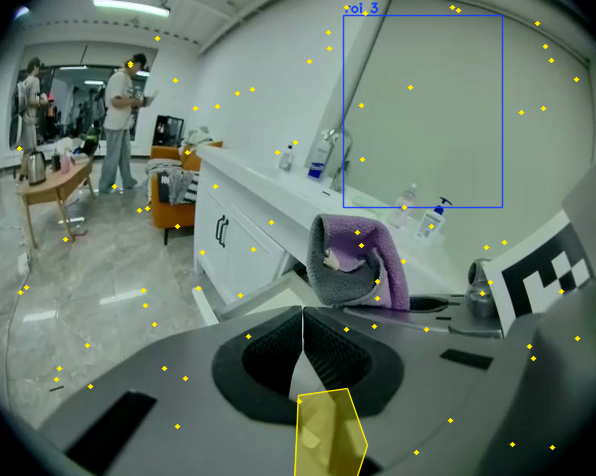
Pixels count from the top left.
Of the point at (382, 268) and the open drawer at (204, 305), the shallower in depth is the point at (382, 268).
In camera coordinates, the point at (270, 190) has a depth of 31.2cm.
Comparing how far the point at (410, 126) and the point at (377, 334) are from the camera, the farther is the point at (410, 126).
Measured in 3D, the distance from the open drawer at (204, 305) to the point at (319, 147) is 69.5cm.
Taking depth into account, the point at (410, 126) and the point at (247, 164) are 83.1cm apart.
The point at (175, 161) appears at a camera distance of 162.1cm.
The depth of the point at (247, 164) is 60.7cm.
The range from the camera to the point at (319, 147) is 62.3cm.
